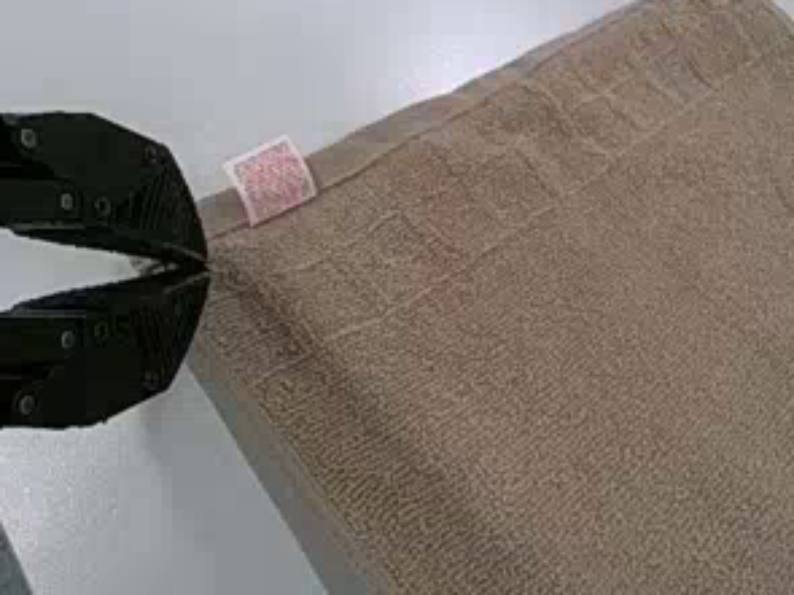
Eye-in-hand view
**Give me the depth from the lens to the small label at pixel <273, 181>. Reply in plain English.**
The small label at pixel <273, 181> is at a depth of 22.7cm.

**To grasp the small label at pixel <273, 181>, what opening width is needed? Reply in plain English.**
A grasp on the small label at pixel <273, 181> requires a jaw opening of about 3.0cm.

